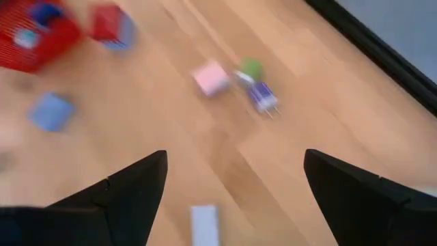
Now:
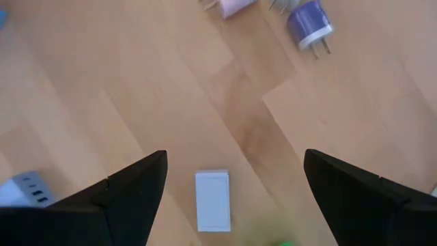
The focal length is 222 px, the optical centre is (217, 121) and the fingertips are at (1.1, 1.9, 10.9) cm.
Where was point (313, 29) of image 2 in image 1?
[263, 97]
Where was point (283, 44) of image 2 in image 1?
[249, 112]
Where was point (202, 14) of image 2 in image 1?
[193, 95]
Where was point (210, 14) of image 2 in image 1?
[198, 96]
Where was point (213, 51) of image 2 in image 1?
[201, 120]
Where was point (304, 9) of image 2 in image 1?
[255, 88]
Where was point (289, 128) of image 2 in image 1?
[261, 172]
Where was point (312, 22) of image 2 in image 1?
[261, 93]
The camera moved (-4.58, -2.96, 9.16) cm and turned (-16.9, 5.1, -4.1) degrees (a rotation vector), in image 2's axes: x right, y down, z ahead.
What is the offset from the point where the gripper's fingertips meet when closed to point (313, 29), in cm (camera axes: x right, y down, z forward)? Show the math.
Same point in image 1: (263, 97)
Lens distortion: small
Without the rotation = (263, 97) rotated by (16.9, -5.1, 4.1) degrees = (249, 30)
Disparity in x = 249 - 313 = -64 px
Pixels from centre = 249 - 217 = 32 px
Depth = (focal length * move right - pixels from centre * move ahead) / disparity = (222 * (-4.58) - 32 * 9.16) / (-64) = (-1016.76 - 293.12) / (-64) = -1309.88 / (-64) = 20.5 cm
Right of the camera = (x - centre x) * depth / focal length = (313 - 217) * 20.5 / 222 = 8.9 cm
Down from the camera = (y - centre y) * depth / focal length = (29 - 121) * 20.5 / 222 = -8.5 cm
From the fingertips = (right, down, depth) - fingertips = (8.9, -8.5, 20.5) - (1.1, 1.9, 10.9) = (7.8, -10.4, 9.6) cm
Between the fingers? no
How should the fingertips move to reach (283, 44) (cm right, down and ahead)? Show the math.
Same point in image 1: (249, 112)
Lens distortion: small
Without the rotation = (249, 112) rotated by (16.9, -5.1, 4.1) degrees = (233, 46)
Disparity in x = 233 - 283 = -50 px
Pixels from centre = 233 - 217 = 16 px
Depth = (focal length * move right - pixels from centre * move ahead) / disparity = (222 * (-4.58) - 16 * 9.16) / (-50) = (-1016.76 - 146.56) / (-50) = -1163.32 / (-50) = 23.3 cm
Right of the camera = (x - centre x) * depth / focal length = (283 - 217) * 23.3 / 222 = 6.9 cm
Down from the camera = (y - centre y) * depth / focal length = (44 - 121) * 23.3 / 222 = -8.1 cm
From the fingertips = (right, down, depth) - fingertips = (6.9, -8.1, 23.3) - (1.1, 1.9, 10.9) = (5.8, -10.0, 12.4) cm
Between the fingers? no
